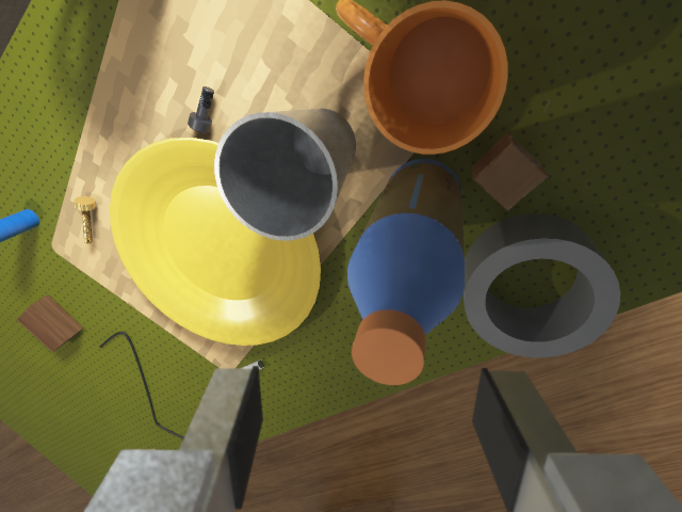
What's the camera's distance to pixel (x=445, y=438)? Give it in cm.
Approx. 143.0 centimetres
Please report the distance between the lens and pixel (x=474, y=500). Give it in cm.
Approx. 154.7 centimetres
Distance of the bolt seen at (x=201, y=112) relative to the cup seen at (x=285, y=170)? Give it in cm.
Approx. 9.0 centimetres
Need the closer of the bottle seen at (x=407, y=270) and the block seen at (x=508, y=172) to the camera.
The bottle
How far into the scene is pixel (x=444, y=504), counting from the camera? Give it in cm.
Approx. 160.1 centimetres
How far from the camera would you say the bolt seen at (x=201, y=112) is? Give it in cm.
Approx. 33.7 centimetres
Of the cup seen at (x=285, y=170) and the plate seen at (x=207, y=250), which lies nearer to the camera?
The cup
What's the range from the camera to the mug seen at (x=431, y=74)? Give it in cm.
Approx. 28.9 centimetres
